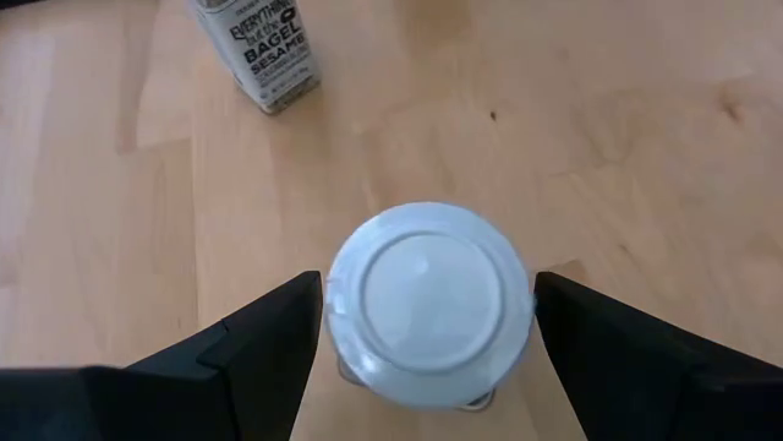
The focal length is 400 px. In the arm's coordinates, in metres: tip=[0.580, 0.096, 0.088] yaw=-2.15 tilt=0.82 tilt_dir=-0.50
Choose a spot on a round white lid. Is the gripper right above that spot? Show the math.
Round white lid: pixel (431, 299)
Going straight down, the gripper lands at: (431, 293)
Offset right in the picture ≈ 0.000 m
Offset up in the picture ≈ -0.009 m
Picture right, in the arm's axes = (cos(yaw), sin(yaw)) = (cos(-2.15), sin(-2.15)) = (-0.547, -0.837)
Picture up, in the arm's axes = (-sin(yaw), cos(yaw)) = (0.837, -0.547)
Move = offset right * picture right + offset up * picture up = 0.000 * (-0.547, -0.837) + (-0.009) * (0.837, -0.547) = (-0.008, 0.005) m
Target = tip + move = (0.580, 0.096) + (-0.008, 0.005) = (0.572, 0.101) m
Length of the move = sqrt((-0.008)^2 + 0.005^2) = 0.009 m
Lined up (within 0.02 m)? 0.009 < 0.02, so yes
